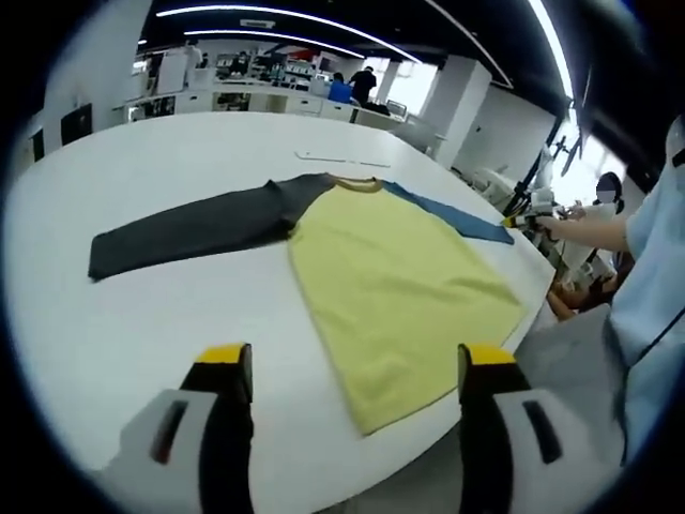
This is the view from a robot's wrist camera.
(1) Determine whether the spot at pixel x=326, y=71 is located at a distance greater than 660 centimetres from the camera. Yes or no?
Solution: No.
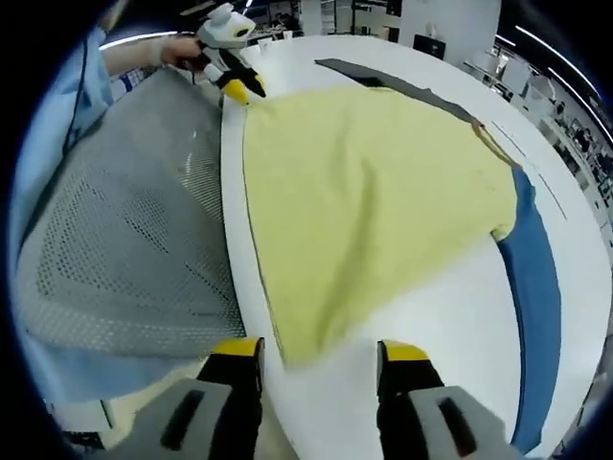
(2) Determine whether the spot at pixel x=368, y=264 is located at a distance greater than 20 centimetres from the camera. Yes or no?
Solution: No.
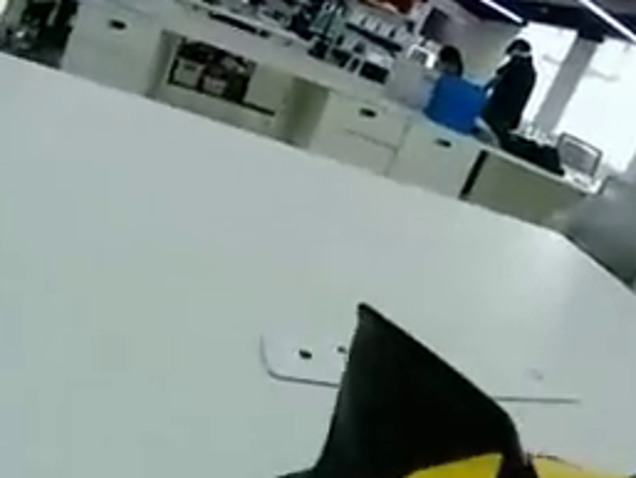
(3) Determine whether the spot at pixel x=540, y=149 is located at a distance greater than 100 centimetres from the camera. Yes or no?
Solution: Yes.
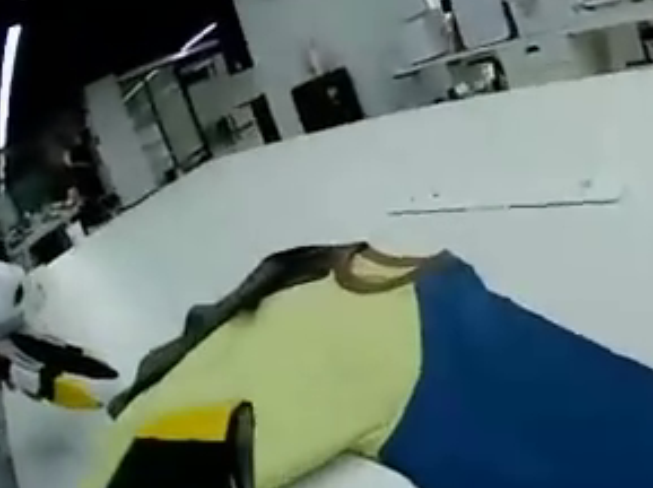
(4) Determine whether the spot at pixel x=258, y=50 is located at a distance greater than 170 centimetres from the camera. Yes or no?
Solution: Yes.
